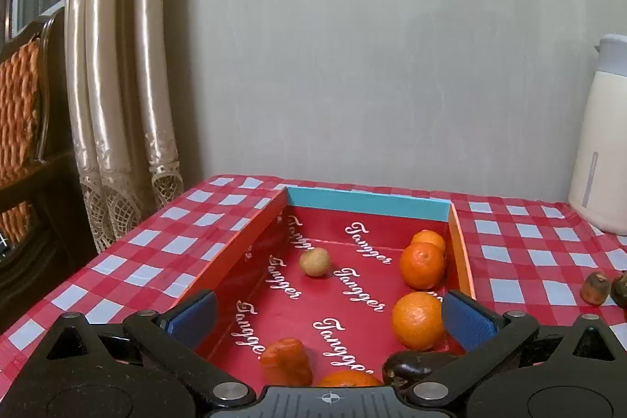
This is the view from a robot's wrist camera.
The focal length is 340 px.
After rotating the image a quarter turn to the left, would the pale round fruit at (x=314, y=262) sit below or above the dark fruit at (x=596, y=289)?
below

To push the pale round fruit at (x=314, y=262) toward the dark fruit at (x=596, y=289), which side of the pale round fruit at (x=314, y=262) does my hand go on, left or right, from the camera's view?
left

